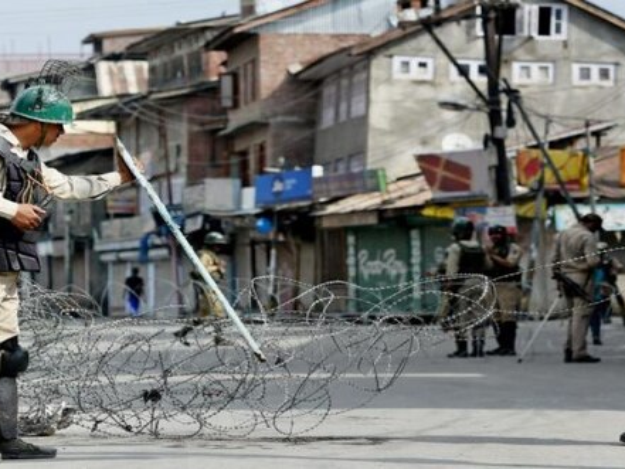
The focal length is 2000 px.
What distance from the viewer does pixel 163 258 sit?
70428 millimetres

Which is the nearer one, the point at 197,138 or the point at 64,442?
the point at 64,442

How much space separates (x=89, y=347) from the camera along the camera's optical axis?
11.1m

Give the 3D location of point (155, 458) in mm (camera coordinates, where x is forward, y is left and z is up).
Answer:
(9610, 754, -1073)

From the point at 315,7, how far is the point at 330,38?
124 centimetres

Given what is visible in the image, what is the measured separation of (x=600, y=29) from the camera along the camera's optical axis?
5710cm

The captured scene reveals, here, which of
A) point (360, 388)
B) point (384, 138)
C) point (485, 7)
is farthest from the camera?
point (384, 138)

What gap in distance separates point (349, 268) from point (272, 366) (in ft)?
150

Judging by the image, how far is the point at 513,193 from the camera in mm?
46355

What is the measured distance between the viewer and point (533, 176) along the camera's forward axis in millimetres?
44350

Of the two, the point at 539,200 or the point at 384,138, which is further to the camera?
the point at 384,138

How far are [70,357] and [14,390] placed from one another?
157 cm

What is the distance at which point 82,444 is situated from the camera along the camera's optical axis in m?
10.5

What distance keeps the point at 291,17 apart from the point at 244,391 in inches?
2135

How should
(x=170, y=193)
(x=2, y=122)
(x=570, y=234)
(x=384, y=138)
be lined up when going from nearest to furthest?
(x=2, y=122), (x=570, y=234), (x=384, y=138), (x=170, y=193)

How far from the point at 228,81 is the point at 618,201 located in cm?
2425

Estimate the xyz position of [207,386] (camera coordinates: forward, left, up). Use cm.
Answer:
(1086, 57, -82)

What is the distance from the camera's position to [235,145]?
6963 cm

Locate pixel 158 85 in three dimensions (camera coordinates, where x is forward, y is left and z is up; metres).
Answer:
(79.57, 6.13, 5.91)

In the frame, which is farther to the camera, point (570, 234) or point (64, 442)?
point (570, 234)

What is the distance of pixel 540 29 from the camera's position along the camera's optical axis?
56.4 metres

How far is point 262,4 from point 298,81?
730 cm

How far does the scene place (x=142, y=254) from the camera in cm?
7201
